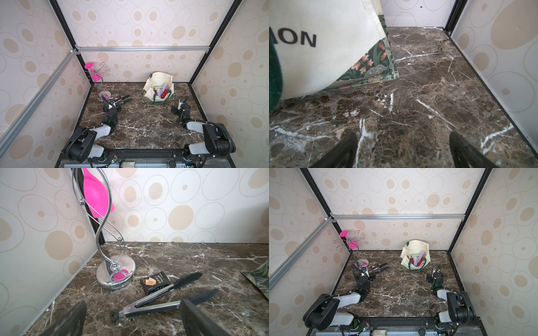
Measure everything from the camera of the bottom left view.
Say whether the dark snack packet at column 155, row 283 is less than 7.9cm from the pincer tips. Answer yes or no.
No
